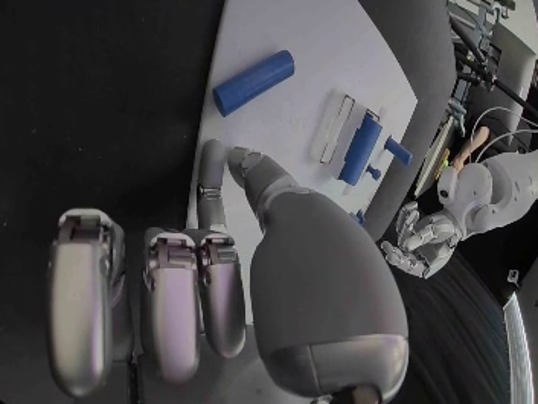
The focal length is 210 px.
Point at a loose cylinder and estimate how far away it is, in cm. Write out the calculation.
Pixel: (255, 81)
Endpoints: (246, 69), (261, 93)
Size in the image = √((261 − 246)² + (93 − 69)²) = 28 px
Real size ≈ 1.5 cm
Depth = focal length × real size / size in the image = 210 × 1.5 / 28 = 11.2 cm
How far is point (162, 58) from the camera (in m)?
0.091
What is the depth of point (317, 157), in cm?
19.4
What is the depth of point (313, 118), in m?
0.163
